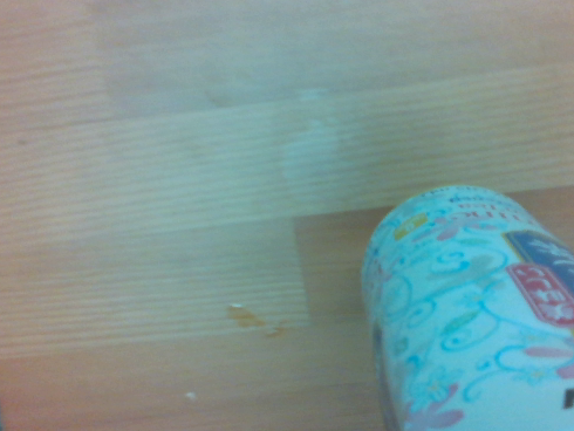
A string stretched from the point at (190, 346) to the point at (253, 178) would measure 7.2 cm.
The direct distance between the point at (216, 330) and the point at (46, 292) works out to 6.9 cm.
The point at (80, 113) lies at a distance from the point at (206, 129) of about 4.8 cm.
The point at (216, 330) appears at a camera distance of 28.4 cm.
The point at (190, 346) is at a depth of 28.6 cm.
